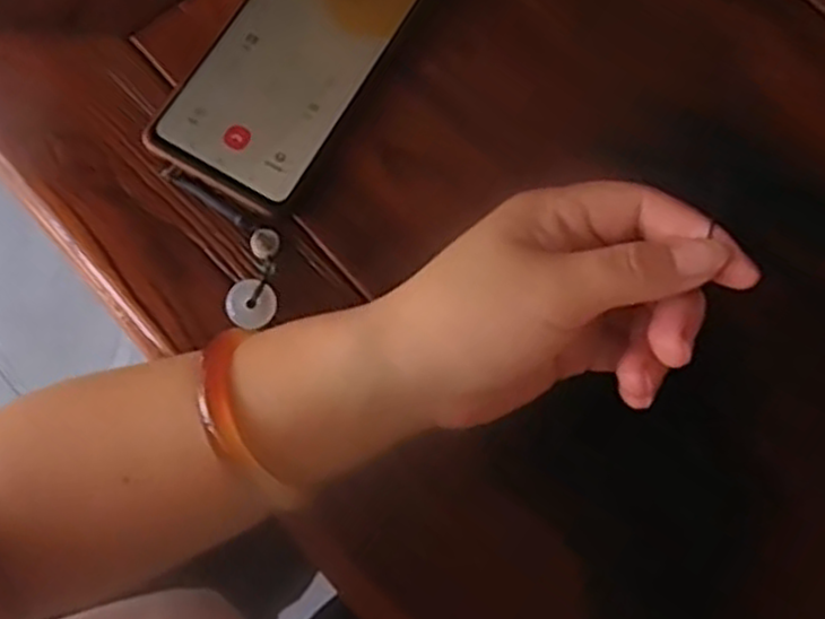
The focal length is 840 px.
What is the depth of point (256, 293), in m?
0.361
